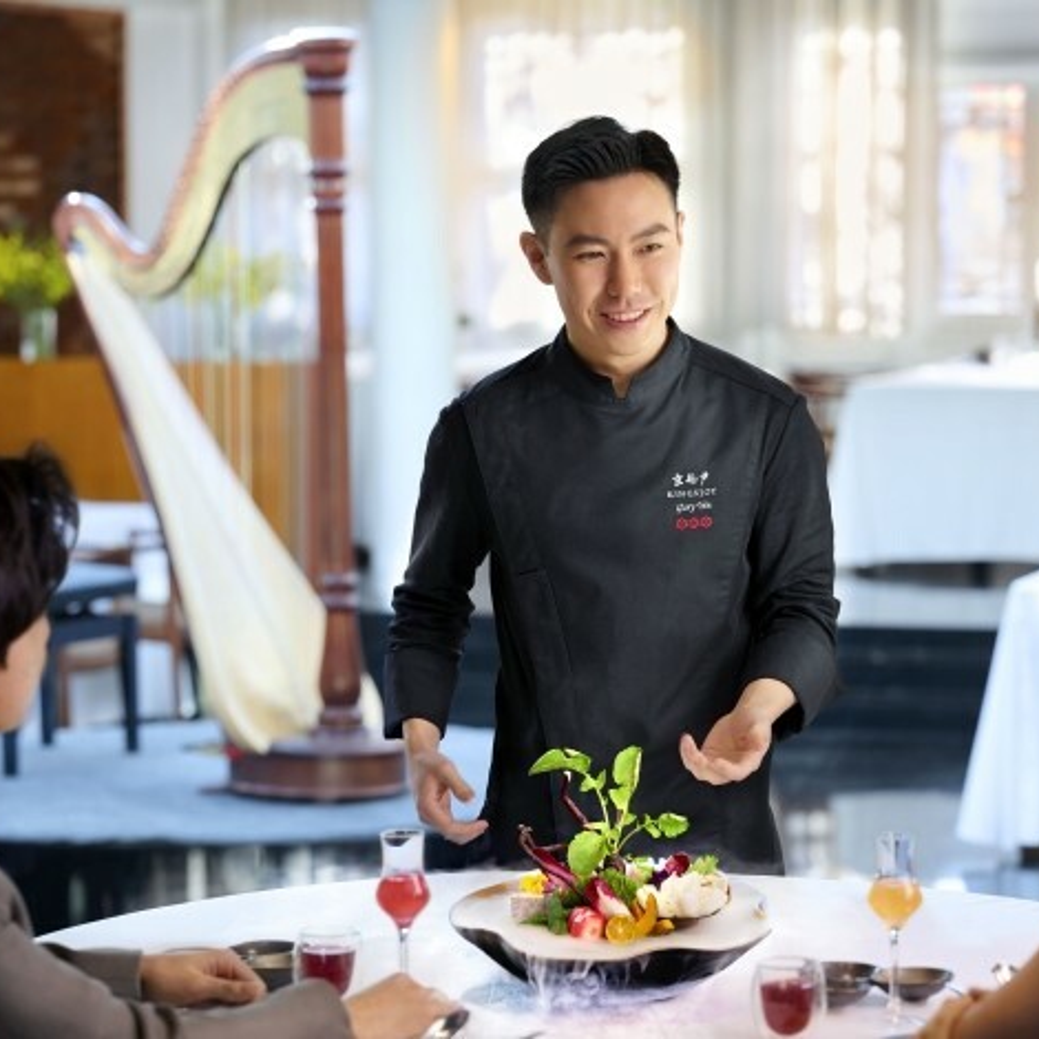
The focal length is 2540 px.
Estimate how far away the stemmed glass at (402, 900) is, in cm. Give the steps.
Edge pixels: (403, 828), (403, 972)
Real size ≈ 13.1 cm
Apparent size = 972 − 828 = 144 px
Depth = focal length × real size / apparent size = 2540 × 13.1 / 144 = 231.1 cm
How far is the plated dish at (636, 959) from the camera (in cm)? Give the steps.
Edge pixels: (450, 922), (771, 928)
Real size ≈ 27.9 cm
Apparent size = √((771 − 450)² + (928 − 922)²) = 321 px
Depth = focal length × real size / apparent size = 2540 × 27.9 / 321 = 220.8 cm
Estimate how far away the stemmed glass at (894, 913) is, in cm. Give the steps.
Edge pixels: (895, 833), (894, 1020)
Real size ≈ 17.1 cm
Apparent size = √((895 − 894)² + (1020 − 833)²) = 187 px
Depth = focal length × real size / apparent size = 2540 × 17.1 / 187 = 232.3 cm
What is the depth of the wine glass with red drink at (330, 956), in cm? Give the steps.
Edge pixels: (343, 927), (343, 994)
Real size ≈ 5.7 cm
Apparent size = 994 − 927 = 67 px
Depth = focal length × real size / apparent size = 2540 × 5.7 / 67 = 216.1 cm
